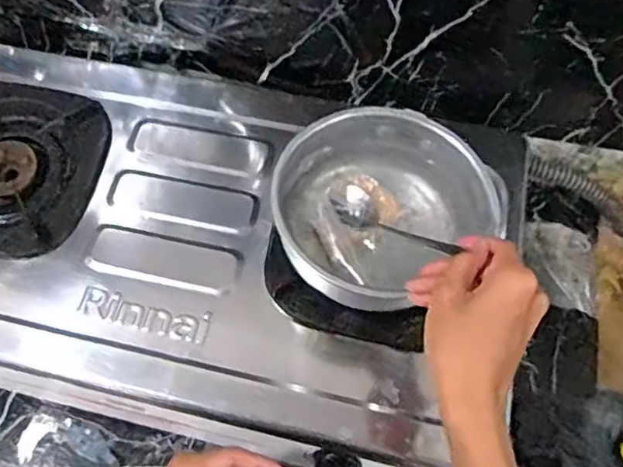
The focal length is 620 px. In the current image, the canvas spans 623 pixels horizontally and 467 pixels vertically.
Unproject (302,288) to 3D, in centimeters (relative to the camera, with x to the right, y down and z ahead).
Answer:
(-1.1, 5.3, 58.8)

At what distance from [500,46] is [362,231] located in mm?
234

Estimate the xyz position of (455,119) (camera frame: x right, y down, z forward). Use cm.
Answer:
(16.2, -13.1, 74.1)

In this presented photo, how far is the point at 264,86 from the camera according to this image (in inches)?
29.40

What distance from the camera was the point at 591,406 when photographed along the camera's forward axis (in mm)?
667

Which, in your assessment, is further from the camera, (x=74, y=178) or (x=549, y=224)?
(x=549, y=224)

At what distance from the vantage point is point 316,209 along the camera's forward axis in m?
0.587

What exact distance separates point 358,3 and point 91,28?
1.043 ft

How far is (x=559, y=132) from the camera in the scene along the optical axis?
0.733 m

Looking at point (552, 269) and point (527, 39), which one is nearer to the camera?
point (527, 39)

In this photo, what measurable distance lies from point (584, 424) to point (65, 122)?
637 mm

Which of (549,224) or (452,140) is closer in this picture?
(452,140)

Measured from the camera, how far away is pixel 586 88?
67.4 centimetres

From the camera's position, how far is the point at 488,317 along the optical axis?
413 millimetres

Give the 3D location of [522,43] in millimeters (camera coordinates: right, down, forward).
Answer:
(200, -183, 634)

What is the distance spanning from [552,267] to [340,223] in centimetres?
31.5

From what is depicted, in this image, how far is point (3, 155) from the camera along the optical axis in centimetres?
66.9

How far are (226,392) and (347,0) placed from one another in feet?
1.424

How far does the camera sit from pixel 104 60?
75.1 centimetres

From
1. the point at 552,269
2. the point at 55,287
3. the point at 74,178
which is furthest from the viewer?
the point at 552,269

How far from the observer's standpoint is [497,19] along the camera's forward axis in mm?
613

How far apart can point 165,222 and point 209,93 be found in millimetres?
172

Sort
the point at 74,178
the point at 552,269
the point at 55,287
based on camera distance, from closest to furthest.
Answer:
1. the point at 55,287
2. the point at 74,178
3. the point at 552,269
